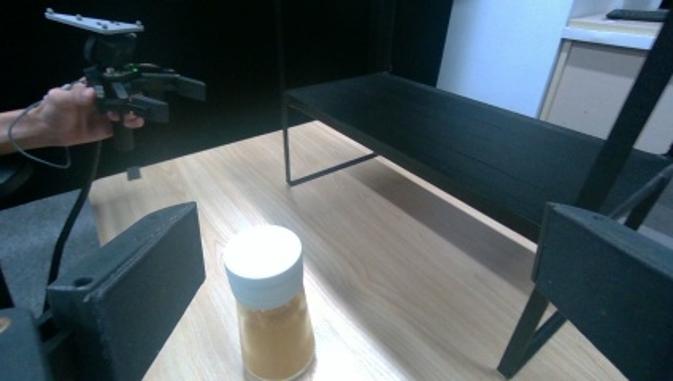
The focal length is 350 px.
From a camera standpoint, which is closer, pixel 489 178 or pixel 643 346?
pixel 643 346

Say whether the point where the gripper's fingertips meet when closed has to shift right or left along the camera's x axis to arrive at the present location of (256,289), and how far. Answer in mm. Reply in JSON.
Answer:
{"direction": "left", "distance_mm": 73}

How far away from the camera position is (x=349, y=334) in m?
0.41

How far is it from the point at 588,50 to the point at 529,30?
23.5 cm

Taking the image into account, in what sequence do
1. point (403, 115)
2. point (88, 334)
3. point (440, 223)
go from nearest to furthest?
point (88, 334), point (403, 115), point (440, 223)

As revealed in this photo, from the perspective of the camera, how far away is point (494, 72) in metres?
1.62

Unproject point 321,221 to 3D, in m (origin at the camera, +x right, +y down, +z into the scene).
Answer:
(-0.024, 0.051, 0.593)

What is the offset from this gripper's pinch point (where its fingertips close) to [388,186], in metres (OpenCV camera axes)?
(0.096, -0.018, 0.575)

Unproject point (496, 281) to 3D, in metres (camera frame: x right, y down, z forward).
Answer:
(0.224, 0.126, 0.479)

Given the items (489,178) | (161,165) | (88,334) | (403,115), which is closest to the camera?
(88,334)

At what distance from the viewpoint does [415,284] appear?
47.4cm

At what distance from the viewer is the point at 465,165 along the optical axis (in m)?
0.35

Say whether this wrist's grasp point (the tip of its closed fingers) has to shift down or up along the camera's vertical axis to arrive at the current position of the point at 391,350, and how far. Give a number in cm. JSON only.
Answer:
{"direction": "down", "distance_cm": 17.2}

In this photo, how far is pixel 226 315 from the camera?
1.412 feet

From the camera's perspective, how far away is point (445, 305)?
445 mm

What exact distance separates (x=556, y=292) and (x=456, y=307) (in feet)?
1.29

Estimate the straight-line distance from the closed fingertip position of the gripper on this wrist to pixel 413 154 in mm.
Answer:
269

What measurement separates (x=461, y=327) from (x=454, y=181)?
203 millimetres

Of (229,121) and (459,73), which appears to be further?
(459,73)

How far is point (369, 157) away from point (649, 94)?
22.87 inches

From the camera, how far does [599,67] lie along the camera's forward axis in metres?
1.32

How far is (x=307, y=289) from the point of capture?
46.8 cm

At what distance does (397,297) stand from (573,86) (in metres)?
1.44

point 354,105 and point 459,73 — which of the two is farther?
point 459,73

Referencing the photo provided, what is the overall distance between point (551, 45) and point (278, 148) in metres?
1.26

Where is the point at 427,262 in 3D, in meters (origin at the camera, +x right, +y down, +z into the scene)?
(0.137, 0.105, 0.511)

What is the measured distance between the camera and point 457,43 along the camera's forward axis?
1.73 meters
